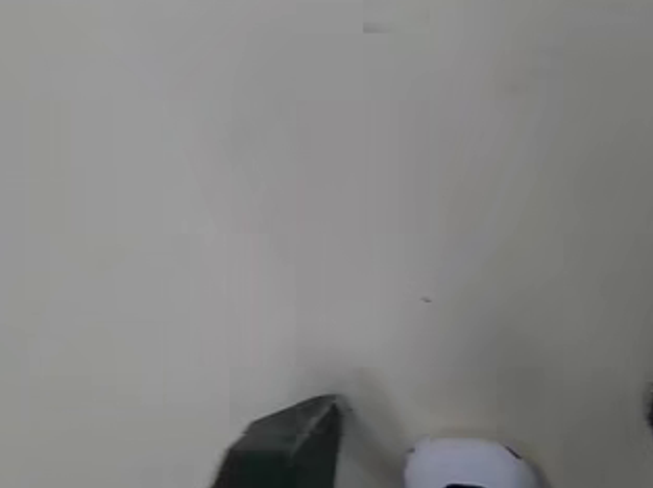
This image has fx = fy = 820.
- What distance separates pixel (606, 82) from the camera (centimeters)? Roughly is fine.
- About 9 cm.
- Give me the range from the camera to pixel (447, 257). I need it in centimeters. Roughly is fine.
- The depth is 10 cm.
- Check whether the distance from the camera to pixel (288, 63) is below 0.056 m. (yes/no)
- no
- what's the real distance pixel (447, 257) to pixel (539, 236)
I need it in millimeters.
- It comes to 11 mm.
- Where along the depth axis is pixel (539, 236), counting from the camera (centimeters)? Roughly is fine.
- I'd estimate 10 cm.
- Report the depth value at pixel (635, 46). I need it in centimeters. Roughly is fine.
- About 9 cm from the camera.
